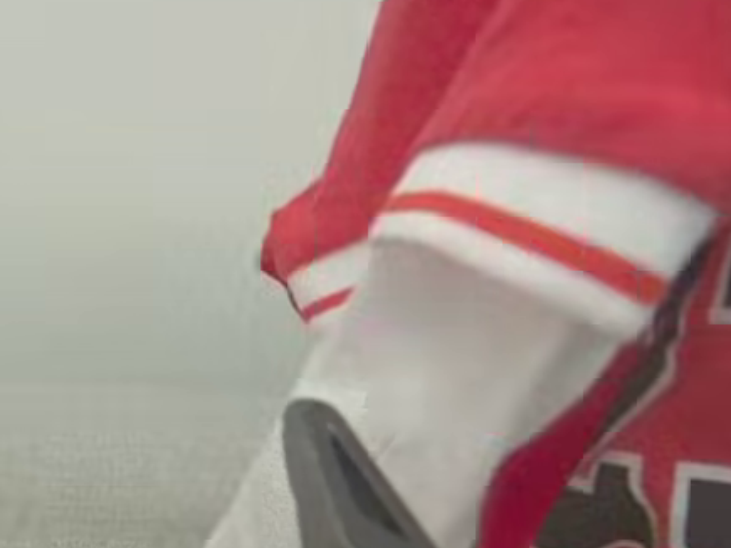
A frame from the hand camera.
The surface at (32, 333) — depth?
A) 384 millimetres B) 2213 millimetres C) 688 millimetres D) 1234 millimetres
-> C) 688 millimetres
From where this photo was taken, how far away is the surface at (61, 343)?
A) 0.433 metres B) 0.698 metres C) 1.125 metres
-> B) 0.698 metres
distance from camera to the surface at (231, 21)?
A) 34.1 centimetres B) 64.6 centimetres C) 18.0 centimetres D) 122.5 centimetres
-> B) 64.6 centimetres
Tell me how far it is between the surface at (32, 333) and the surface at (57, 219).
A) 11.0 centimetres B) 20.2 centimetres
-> A) 11.0 centimetres
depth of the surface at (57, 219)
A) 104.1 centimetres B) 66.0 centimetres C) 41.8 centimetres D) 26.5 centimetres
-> B) 66.0 centimetres
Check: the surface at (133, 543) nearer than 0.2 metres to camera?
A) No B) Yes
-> A) No
